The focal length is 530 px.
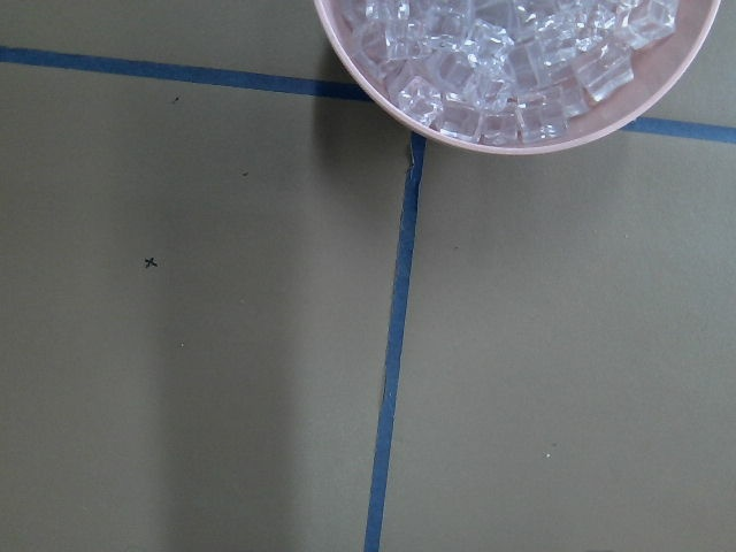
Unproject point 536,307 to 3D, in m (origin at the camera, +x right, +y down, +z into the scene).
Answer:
(0.113, 0.023, 0.359)

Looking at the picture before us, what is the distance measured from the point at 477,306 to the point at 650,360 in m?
0.124

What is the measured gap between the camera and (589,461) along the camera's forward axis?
0.367 meters

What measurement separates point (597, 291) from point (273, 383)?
0.228m

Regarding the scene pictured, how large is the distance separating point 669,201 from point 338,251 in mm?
224

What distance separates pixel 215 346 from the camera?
1.176 ft

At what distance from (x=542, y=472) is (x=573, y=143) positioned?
230mm

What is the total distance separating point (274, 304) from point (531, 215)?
18.2cm

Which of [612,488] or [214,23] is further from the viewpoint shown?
[612,488]

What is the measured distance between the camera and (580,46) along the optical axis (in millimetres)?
290

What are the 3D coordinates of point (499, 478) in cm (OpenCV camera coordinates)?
(9.0, 14.1, 36.6)

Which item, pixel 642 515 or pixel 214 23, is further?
pixel 642 515

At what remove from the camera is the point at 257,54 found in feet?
1.136

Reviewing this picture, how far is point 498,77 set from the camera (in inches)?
11.46

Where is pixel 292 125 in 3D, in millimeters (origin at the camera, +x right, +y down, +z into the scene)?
(-50, -97, 349)

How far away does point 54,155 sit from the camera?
348mm

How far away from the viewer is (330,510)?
36.6 centimetres

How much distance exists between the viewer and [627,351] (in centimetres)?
36.2

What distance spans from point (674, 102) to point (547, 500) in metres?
0.282

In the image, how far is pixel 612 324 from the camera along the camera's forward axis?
361 millimetres
